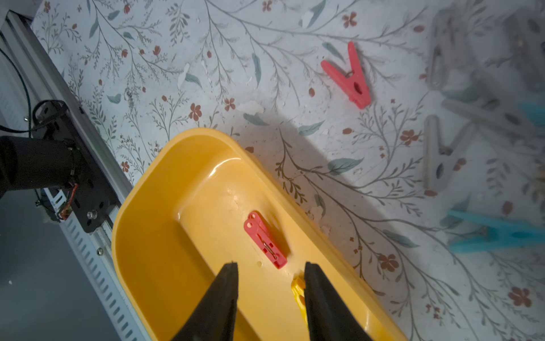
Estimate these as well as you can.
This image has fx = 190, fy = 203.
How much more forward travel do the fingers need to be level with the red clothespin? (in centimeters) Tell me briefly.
The red clothespin is 7.6 centimeters ahead.
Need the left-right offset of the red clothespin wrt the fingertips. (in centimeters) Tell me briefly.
Best guess: 0.6 centimeters left.
